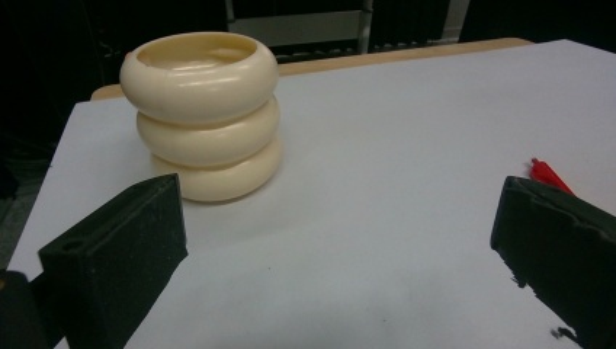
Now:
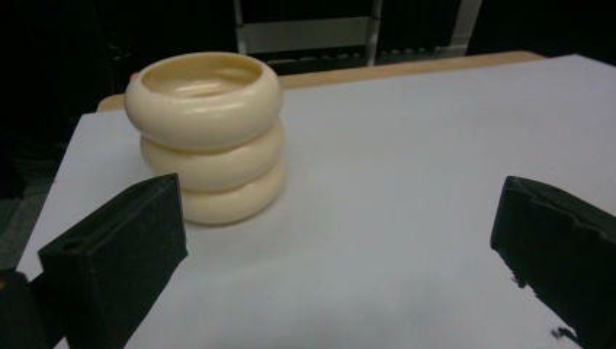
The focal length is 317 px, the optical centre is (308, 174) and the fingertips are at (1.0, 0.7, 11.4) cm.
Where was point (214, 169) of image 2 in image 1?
[210, 144]
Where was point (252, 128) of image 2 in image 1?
[247, 103]
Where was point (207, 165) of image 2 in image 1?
[203, 140]
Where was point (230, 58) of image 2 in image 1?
[224, 38]
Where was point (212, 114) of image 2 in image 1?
[208, 87]
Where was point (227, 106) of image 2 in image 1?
[222, 80]
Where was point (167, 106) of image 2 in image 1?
[163, 79]
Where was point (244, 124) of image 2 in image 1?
[240, 98]
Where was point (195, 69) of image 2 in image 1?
[189, 49]
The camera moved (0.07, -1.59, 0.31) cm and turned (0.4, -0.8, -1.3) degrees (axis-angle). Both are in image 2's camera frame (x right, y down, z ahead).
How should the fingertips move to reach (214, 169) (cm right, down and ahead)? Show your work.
Match in image 1: (210, 144)
Lens distortion: small
Corrected for the turn = (210, 144) rotated by (-0.4, 0.8, 1.3) degrees = (216, 144)
Parallax in y = 144 - 169 = -25 px
Pixels from centre = 144 - 174 = -30 px
Depth = (focal length × move down - pixels from centre × move ahead) / parallax = (317 × (-1.59) - (-30) × 0.31) / (-25) = (-504.03 - (-9.3)) / (-25) = -494.73 / (-25) = 19.8 cm
Right of the camera = (x - centre x) × depth / focal length = (214 - 308) × 19.8 / 317 = -5.9 cm
Down from the camera = (y - centre y) × depth / focal length = (169 - 174) × 19.8 / 317 = -0.3 cm
Offset = (right, down, depth) - fingertips = (-5.9, -0.3, 19.8) - (1.0, 0.7, 11.4) = (-6.9, -1.0, 8.4) cm
Is that point where the fingertips would close? no
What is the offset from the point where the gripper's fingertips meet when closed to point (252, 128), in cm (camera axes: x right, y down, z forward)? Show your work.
Match in image 1: (247, 103)
Lens distortion: small
Corrected for the turn = (247, 103) rotated by (-0.4, 0.8, 1.3) degrees = (253, 104)
Parallax in y = 104 - 128 = -24 px
Pixels from centre = 104 - 174 = -70 px
Depth = (focal length × move down - pixels from centre × move ahead) / parallax = (317 × (-1.59) - (-70) × 0.31) / (-24) = (-504.03 - (-21.7)) / (-24) = -482.33 / (-24) = 20.1 cm
Right of the camera = (x - centre x) × depth / focal length = (252 - 308) × 20.1 / 317 = -3.6 cm
Down from the camera = (y - centre y) × depth / focal length = (128 - 174) × 20.1 / 317 = -2.9 cm
Offset = (right, down, depth) - fingertips = (-3.6, -2.9, 20.1) - (1.0, 0.7, 11.4) = (-4.6, -3.6, 8.7) cm
Is that point where the fingertips would close? no
